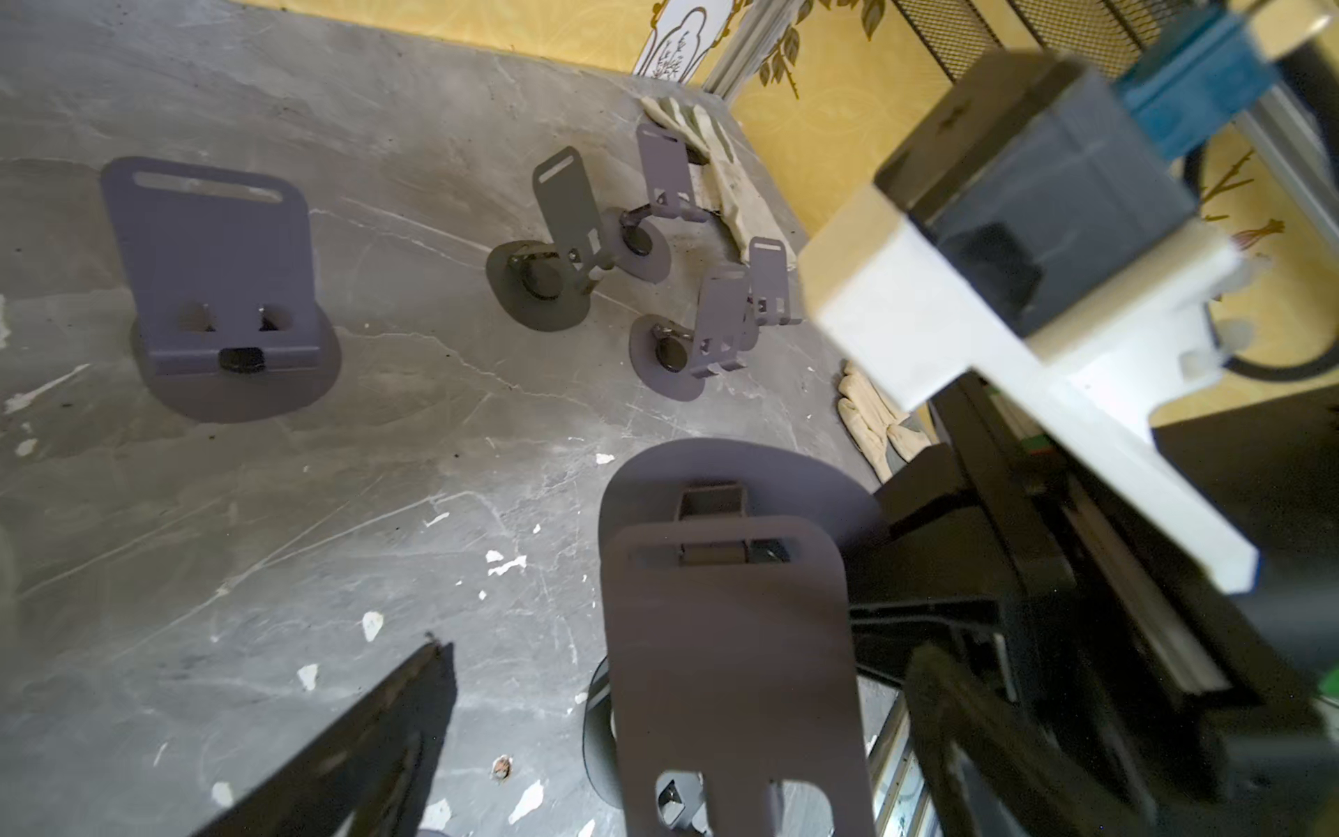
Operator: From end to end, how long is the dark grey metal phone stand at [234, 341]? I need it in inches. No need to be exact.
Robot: 5
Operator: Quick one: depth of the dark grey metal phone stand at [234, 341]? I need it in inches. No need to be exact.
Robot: 8
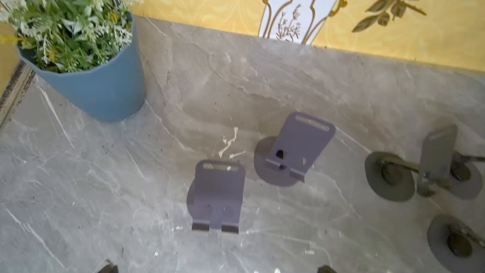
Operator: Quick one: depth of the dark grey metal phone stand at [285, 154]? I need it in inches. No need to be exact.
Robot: 11
